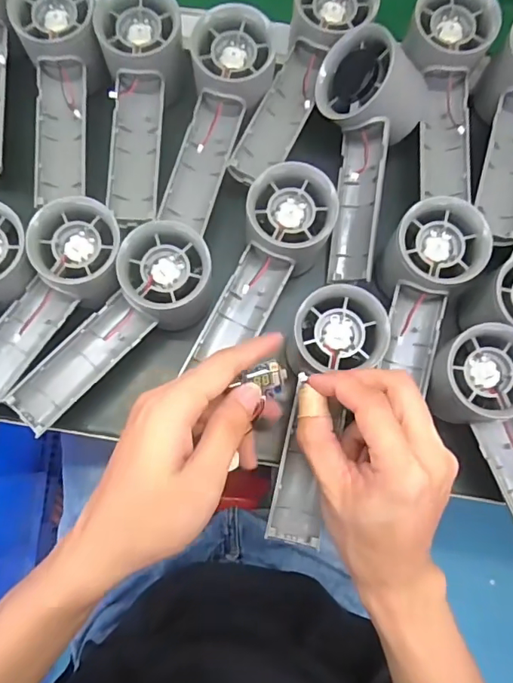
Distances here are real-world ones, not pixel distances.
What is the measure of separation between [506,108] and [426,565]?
12.47 inches

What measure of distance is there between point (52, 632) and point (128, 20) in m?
0.385

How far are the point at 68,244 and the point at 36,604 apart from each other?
0.692ft

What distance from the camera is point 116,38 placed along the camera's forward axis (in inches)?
13.59

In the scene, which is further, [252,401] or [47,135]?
[47,135]

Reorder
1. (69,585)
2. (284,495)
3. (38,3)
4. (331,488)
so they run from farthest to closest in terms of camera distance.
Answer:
(38,3)
(284,495)
(331,488)
(69,585)

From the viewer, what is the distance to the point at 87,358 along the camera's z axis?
1.051 feet

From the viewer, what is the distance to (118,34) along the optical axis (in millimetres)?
346

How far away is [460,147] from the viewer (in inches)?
14.27

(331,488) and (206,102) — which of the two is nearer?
(331,488)

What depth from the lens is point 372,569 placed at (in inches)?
10.27

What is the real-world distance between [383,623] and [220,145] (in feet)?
1.077

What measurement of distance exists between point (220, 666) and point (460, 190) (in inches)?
14.72

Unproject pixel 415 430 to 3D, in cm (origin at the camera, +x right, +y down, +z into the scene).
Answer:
(8.2, 4.7, 25.5)

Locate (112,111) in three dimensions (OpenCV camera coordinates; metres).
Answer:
(-0.100, -0.158, 0.348)

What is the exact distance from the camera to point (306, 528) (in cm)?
29.8

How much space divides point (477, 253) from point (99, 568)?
0.287 metres

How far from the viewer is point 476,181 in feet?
1.165

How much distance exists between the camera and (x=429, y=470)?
0.247 m

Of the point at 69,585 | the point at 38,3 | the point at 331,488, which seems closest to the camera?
the point at 69,585

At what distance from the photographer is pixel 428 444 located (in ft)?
0.832

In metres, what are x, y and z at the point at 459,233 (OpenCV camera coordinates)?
(0.128, -0.068, 0.325)

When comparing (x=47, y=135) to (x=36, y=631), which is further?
(x=47, y=135)
